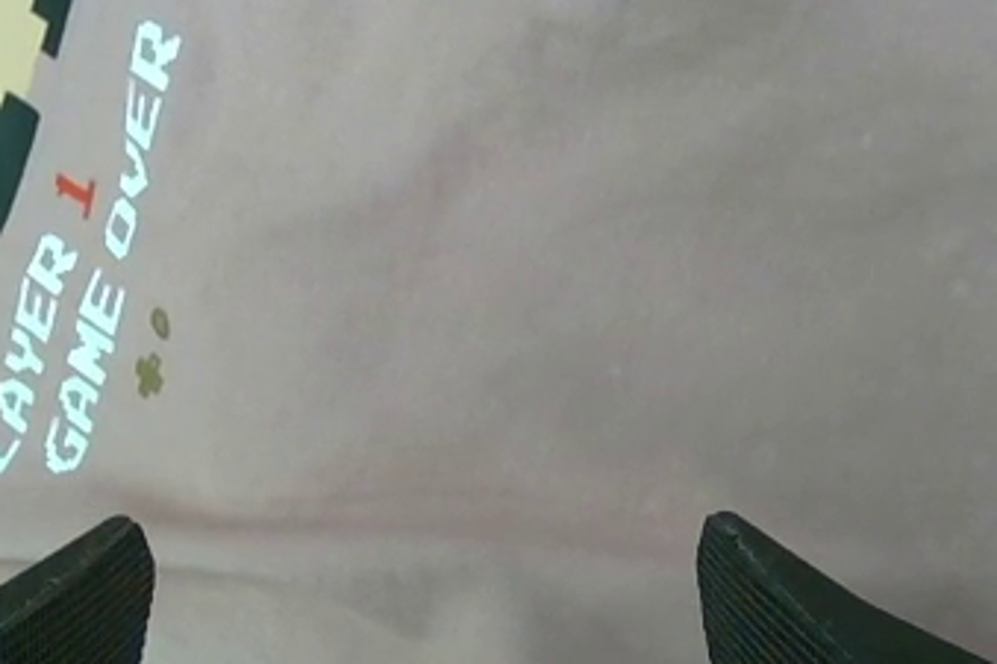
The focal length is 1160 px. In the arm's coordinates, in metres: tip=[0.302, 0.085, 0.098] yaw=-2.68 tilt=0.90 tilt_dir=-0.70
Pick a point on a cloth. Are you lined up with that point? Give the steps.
Cloth: pixel (460, 136)
Going straight down, the gripper lands at: (634, 462)
Error right in the image ≈ -0.035 m
Error up in the image ≈ 0.066 m
Image right, in the arm's axes = (cos(yaw), sin(yaw)) = (cos(-2.68), sin(-2.68)) = (-0.895, -0.445)
Image up, in the arm's axes = (-sin(yaw), cos(yaw)) = (0.445, -0.895)
Move = error right × image right + error up × image up = -0.035 × (-0.895, -0.445) + 0.066 × (0.445, -0.895) = (0.061, -0.043) m
New position = tip + move = (0.302, 0.085) + (0.061, -0.043) = (0.363, 0.042) m
Length of the move = √(0.061² + (-0.043)²) = 0.075 m
Lined up (within 0.02 m)? 0.075 ≥ 0.02, so no
